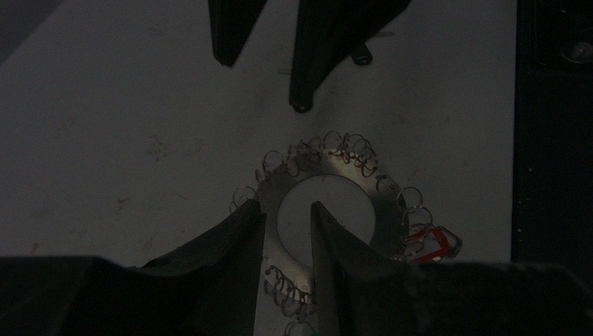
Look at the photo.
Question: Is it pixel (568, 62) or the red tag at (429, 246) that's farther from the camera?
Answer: Pixel (568, 62).

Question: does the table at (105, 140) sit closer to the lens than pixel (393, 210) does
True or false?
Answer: False.

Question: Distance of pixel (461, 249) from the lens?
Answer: 0.236 metres.

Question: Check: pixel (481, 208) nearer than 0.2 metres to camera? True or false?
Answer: False.

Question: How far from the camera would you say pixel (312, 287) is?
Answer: 0.241 metres.

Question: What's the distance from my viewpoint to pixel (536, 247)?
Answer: 0.227 metres.

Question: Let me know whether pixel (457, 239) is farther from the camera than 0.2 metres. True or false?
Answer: True.

